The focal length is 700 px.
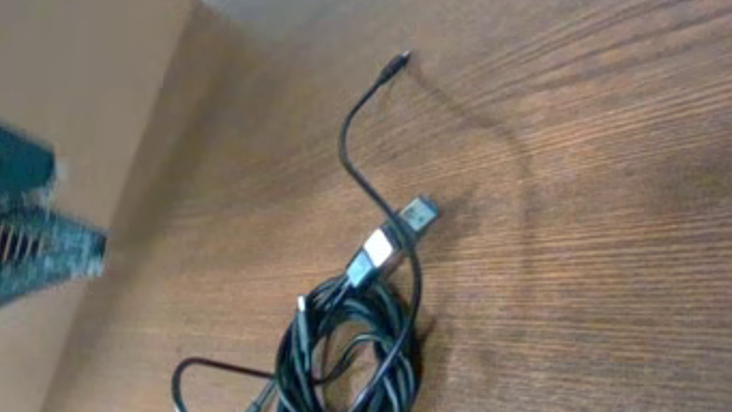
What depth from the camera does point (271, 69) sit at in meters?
0.612

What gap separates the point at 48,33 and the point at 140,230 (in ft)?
1.159

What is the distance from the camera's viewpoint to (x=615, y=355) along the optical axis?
0.714 ft

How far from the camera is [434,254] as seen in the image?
31.2 cm

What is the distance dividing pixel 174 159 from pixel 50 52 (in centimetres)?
31.1

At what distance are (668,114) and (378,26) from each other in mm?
253

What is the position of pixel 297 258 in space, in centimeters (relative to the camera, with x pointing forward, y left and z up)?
(42.1, 4.2, -3.2)

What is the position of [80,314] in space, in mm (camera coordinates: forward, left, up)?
(867, 372, -140)

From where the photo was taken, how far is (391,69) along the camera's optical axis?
0.414m

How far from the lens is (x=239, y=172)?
574mm

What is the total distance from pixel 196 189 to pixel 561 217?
1.503 ft

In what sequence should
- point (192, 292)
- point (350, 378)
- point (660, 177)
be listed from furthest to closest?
1. point (192, 292)
2. point (350, 378)
3. point (660, 177)

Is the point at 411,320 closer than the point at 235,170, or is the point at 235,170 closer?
the point at 411,320

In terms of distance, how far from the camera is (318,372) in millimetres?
346

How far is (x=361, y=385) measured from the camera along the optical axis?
316 mm

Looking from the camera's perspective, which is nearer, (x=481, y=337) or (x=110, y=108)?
(x=481, y=337)

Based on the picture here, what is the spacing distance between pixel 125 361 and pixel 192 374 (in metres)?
0.179

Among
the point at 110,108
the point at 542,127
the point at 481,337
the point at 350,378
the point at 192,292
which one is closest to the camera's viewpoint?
the point at 481,337

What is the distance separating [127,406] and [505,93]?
0.427 metres

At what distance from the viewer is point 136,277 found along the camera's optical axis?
712 millimetres

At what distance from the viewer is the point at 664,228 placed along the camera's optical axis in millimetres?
224

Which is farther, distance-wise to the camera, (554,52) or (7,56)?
(7,56)

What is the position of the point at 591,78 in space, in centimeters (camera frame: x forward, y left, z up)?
(28.0, -8.5, 4.8)
